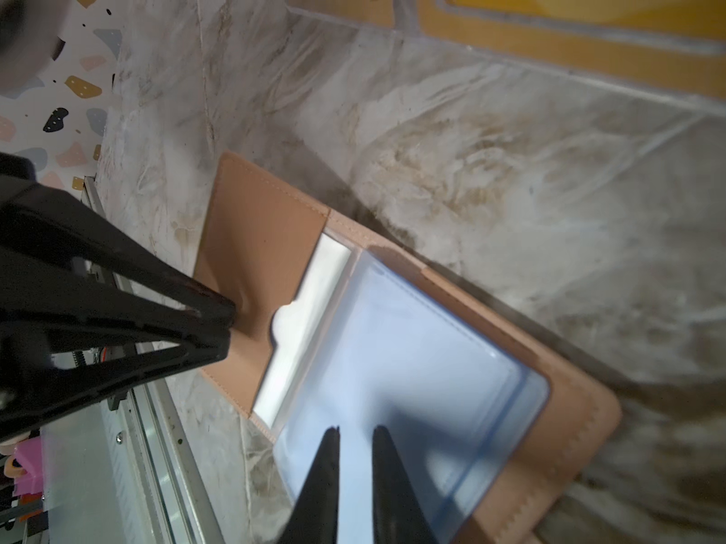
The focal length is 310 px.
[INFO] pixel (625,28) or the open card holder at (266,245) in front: Pixel (625,28)
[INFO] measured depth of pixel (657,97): 7.1 cm
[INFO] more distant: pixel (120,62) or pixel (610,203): Pixel (120,62)
